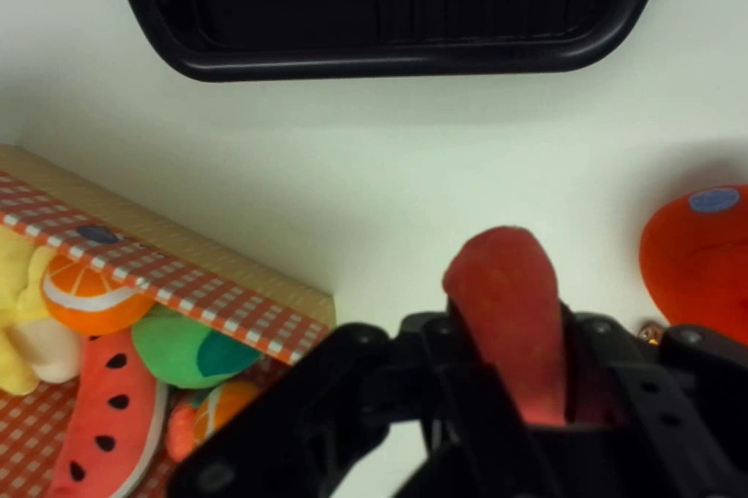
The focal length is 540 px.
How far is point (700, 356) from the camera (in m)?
0.115
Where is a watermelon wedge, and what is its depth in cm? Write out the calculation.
Position in the image: (119, 414)
Edges: (74, 409), (161, 430)
Span in the image = √((161 - 74)² + (430 - 409)²) = 89 px
True span ≈ 5.0 cm
Distance = focal length × true span / span in the image = 540 × 5.0 / 89 = 30.3 cm
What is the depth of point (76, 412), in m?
0.312
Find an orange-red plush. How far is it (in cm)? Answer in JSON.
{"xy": [742, 267], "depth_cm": 22.4}
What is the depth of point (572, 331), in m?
0.134
